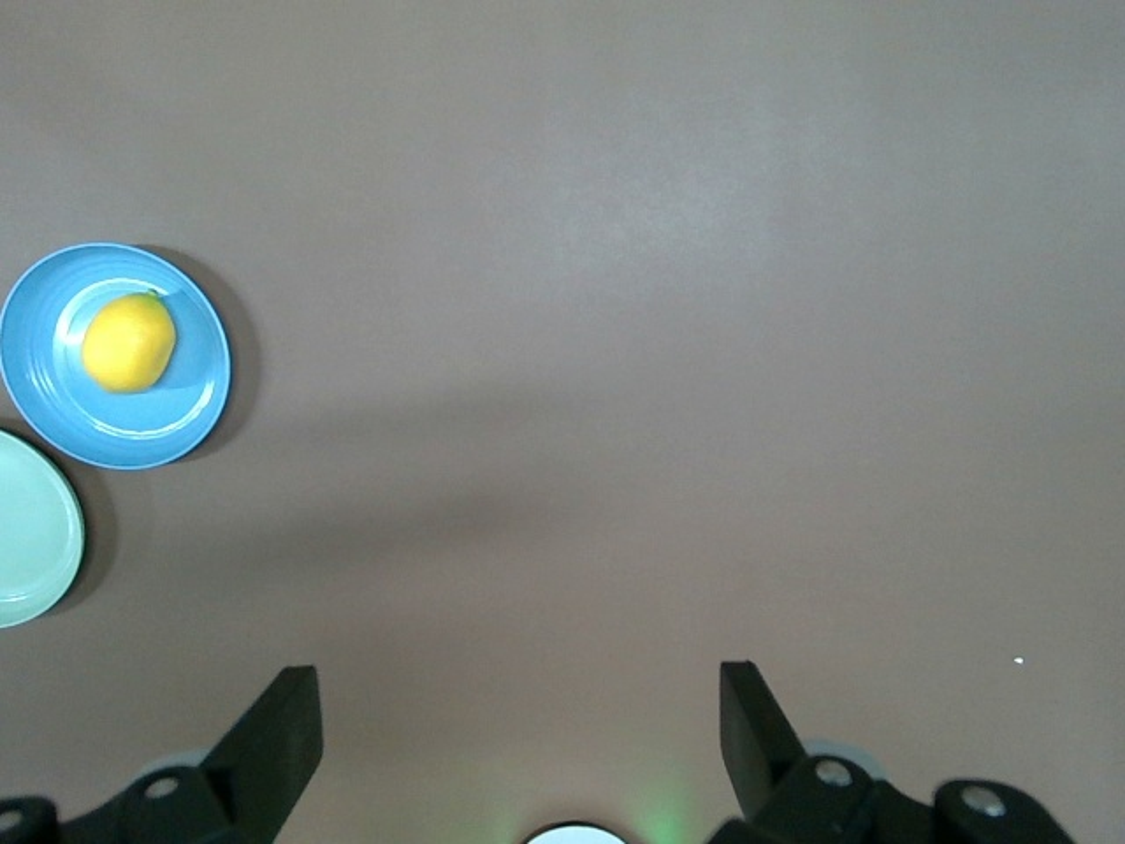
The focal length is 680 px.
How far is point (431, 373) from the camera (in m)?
0.620
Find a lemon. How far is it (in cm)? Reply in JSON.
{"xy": [130, 334], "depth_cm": 54.9}
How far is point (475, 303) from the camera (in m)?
0.608
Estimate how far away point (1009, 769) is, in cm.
71.3
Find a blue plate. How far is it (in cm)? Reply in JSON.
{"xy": [146, 429], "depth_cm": 61.4}
